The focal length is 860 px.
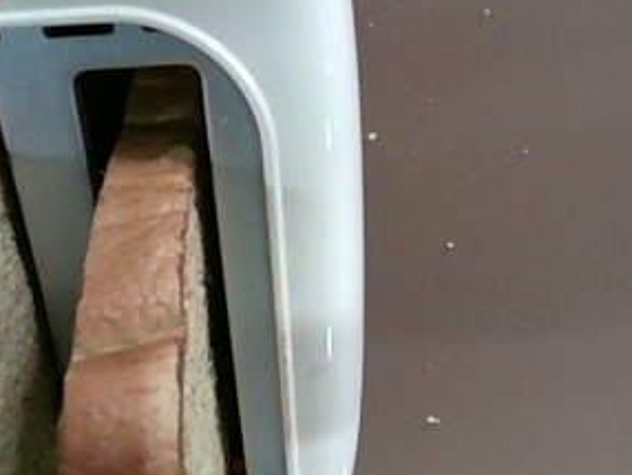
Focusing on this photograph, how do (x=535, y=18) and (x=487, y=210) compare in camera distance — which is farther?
(x=487, y=210)

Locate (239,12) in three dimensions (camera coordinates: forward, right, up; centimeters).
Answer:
(15.9, -1.4, 4.2)

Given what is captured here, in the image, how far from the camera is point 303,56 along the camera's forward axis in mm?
167

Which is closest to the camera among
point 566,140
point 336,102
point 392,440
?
point 336,102

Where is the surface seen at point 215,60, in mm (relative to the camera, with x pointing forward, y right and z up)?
(164, -19, 34)

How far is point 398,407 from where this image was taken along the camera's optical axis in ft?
1.40

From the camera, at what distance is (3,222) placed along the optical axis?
0.18 meters

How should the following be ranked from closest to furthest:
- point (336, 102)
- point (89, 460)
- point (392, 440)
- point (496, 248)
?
point (89, 460), point (336, 102), point (496, 248), point (392, 440)

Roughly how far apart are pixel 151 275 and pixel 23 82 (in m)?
0.05

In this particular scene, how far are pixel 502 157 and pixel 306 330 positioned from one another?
19.1cm

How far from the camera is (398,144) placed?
0.35 m

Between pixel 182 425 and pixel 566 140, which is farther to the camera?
pixel 566 140

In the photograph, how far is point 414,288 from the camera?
0.39 m

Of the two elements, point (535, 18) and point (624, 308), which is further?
point (624, 308)

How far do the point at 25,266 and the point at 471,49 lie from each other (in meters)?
0.21

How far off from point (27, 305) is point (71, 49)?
0.06 metres

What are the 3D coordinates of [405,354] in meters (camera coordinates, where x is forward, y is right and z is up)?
(0.411, 0.042, -0.055)

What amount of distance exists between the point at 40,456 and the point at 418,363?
0.24 meters

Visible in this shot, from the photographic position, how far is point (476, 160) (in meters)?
0.36

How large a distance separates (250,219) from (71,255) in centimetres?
4.1

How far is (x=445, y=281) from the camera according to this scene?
0.39 meters

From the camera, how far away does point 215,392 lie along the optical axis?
200 millimetres

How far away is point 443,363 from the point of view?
0.41m
